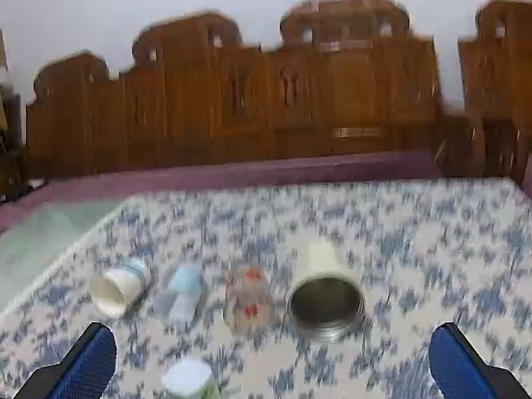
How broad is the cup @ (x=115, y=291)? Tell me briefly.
2.4 in
